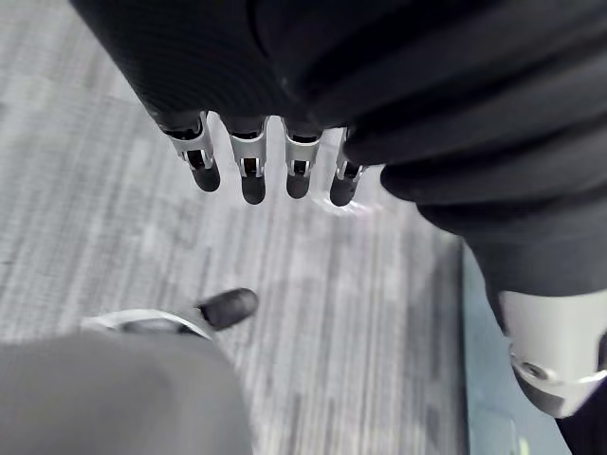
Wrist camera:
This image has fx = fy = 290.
Q1. How far off is the point at (x=45, y=226) from whoever took this picture?
A1. Roughly 21.6 inches

Q2. Out of the point at (x=280, y=40) and the point at (x=201, y=213), which one is the farther away?
A2. The point at (x=201, y=213)

Q3. Which is closest to the camera between the point at (x=322, y=312) and the point at (x=102, y=384)?
A3. The point at (x=102, y=384)

